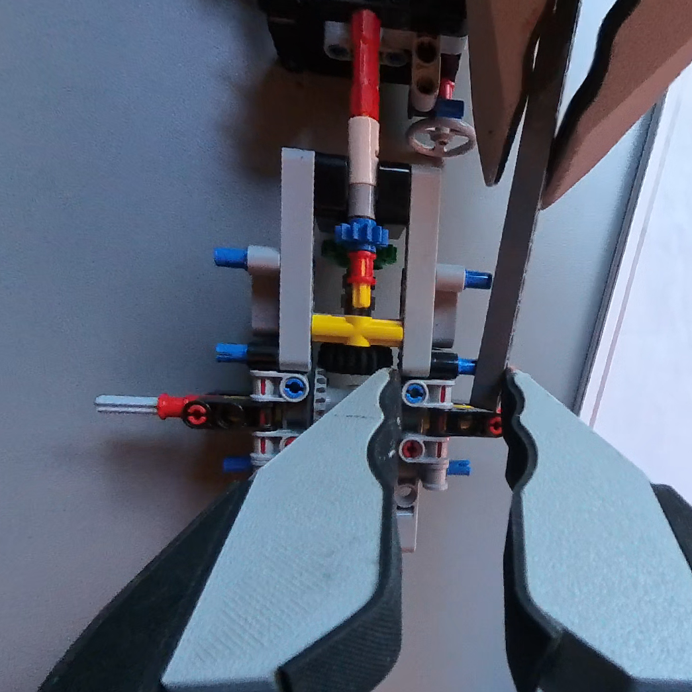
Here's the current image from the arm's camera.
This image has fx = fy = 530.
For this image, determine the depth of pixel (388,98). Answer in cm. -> about 19.8cm
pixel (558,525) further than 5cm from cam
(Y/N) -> Y
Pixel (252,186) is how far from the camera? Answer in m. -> about 0.190m
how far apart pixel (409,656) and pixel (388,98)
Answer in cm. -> about 19.5cm
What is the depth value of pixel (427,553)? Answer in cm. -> about 18.0cm
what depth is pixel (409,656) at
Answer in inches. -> about 6.9in
